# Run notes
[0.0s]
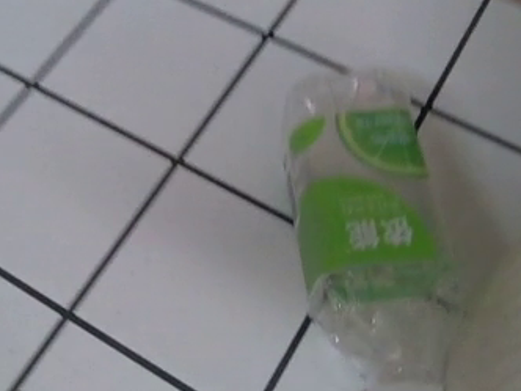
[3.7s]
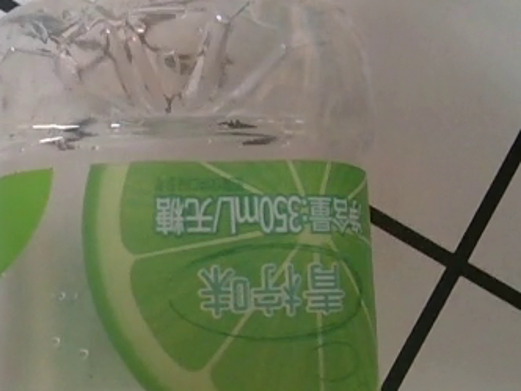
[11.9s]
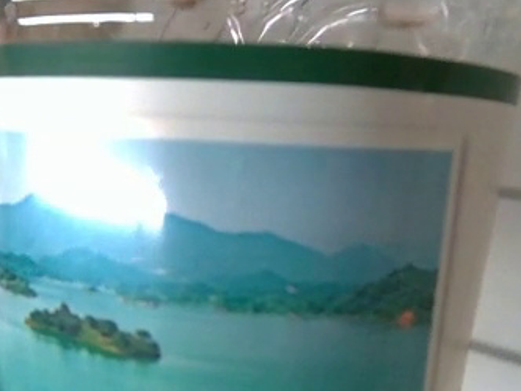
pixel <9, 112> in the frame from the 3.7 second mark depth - 8 cm.
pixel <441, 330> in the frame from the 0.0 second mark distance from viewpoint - 29 cm.
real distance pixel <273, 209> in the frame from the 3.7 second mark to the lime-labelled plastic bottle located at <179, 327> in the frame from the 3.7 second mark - 2 cm.
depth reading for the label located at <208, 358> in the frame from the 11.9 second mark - 5 cm.
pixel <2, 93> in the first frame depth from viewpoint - 34 cm.
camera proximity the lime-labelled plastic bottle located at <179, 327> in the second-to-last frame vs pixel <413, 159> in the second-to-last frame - The lime-labelled plastic bottle located at <179, 327> in the second-to-last frame.
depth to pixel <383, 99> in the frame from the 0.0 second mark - 29 cm.
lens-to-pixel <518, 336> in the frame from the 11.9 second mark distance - 35 cm.
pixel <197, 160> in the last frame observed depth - 4 cm.
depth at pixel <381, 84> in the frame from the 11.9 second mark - 5 cm.
